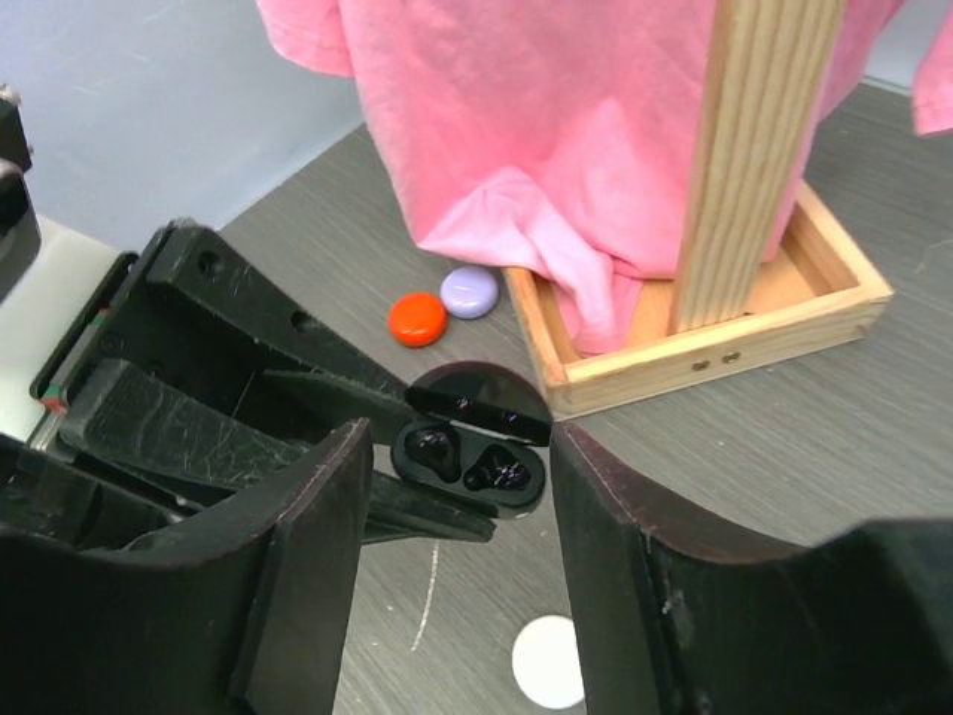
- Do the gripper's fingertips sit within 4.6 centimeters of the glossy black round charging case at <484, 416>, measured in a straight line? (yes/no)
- Yes.
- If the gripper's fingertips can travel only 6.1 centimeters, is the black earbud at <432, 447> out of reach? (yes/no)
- No.
